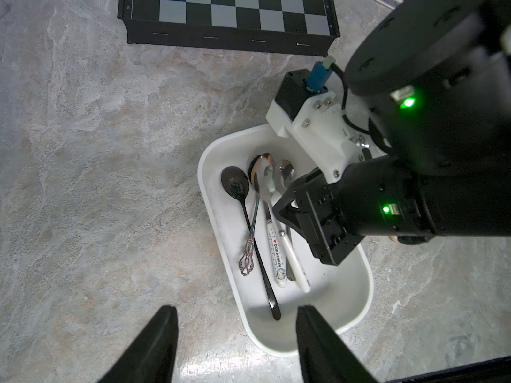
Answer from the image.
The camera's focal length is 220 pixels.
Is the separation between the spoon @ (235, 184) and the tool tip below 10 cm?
No.
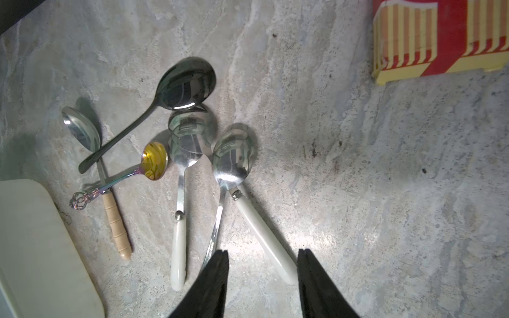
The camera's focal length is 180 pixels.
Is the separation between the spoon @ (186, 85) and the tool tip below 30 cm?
Yes.
